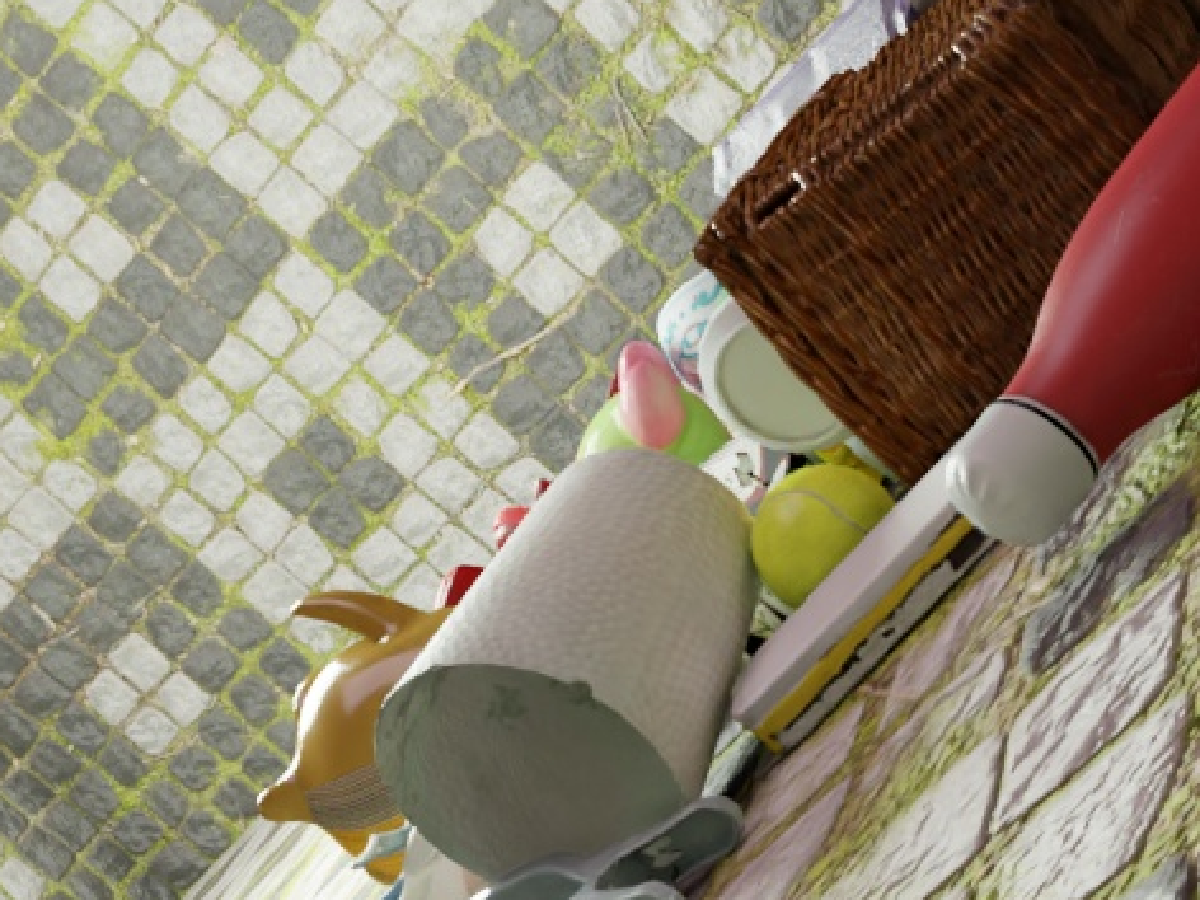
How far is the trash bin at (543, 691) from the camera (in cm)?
98.1
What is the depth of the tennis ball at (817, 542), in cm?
99.0
